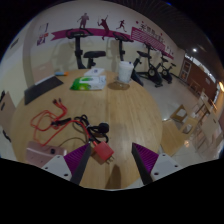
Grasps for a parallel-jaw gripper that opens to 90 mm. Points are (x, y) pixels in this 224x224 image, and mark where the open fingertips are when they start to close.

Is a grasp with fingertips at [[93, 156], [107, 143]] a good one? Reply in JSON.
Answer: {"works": true}

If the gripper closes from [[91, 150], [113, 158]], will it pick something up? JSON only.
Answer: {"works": true}

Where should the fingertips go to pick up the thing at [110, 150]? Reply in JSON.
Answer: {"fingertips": [[95, 159], [111, 146]]}

